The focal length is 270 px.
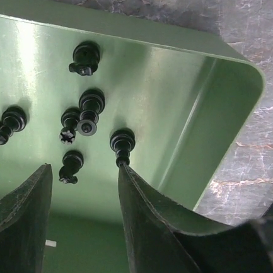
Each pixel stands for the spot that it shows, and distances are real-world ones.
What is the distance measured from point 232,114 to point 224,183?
107 millimetres

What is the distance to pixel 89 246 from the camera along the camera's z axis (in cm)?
24.2

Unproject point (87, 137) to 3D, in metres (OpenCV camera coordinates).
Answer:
(-0.039, 0.001, 0.213)

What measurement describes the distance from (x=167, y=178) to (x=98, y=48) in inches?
4.73

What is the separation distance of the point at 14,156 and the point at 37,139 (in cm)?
2.9

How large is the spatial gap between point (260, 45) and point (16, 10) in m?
0.145

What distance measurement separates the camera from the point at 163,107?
202mm

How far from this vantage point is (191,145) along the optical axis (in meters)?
0.204

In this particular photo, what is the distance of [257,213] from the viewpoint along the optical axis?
26.7 cm

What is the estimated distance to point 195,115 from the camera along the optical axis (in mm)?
203

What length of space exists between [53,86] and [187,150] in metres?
0.108

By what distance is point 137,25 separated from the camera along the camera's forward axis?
5.71 inches

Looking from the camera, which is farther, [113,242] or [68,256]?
[113,242]

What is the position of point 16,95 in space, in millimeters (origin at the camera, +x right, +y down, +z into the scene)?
(-88, -31, 190)

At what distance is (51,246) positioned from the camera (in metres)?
0.231

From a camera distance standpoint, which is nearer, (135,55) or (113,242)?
(135,55)

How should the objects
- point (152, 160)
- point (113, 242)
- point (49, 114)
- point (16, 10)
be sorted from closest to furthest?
point (16, 10) → point (49, 114) → point (152, 160) → point (113, 242)

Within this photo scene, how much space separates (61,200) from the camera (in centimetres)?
25.1

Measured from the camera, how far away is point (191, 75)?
18.9 cm

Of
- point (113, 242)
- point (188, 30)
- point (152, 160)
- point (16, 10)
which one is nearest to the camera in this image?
point (16, 10)

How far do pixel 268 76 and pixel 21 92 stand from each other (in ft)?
0.554

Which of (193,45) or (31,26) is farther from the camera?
(31,26)

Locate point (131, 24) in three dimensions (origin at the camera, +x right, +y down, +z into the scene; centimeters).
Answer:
(-0.3, -5.9, 14.4)
